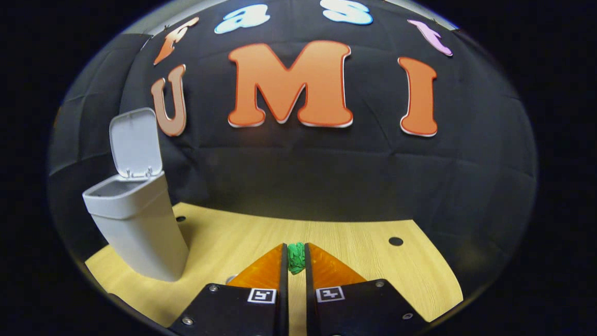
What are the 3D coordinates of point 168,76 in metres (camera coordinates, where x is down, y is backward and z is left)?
(-0.398, -0.377, 0.476)

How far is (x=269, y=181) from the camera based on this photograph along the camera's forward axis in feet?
1.613

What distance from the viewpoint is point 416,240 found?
381mm

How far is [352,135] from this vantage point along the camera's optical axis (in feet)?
1.329

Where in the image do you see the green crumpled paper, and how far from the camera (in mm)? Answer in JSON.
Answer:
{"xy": [296, 257], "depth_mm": 115}

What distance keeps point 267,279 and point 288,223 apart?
1.558ft

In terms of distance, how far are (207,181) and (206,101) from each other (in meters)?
0.315

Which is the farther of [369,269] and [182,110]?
[182,110]

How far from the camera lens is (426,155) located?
1.292ft

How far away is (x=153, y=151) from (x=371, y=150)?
57.0 centimetres

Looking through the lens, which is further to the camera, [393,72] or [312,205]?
[312,205]

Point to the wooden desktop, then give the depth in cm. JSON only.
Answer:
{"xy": [361, 252], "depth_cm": 37.6}

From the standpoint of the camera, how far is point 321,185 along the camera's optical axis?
0.476m

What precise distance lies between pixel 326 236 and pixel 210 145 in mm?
486

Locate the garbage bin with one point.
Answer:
(136,226)

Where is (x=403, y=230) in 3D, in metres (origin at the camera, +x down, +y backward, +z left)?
(0.237, -0.447, -0.364)

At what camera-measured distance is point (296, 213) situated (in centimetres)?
53.3

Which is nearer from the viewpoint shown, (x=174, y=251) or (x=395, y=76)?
(x=174, y=251)

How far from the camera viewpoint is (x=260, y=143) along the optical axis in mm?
444

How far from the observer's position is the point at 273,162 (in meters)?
0.463
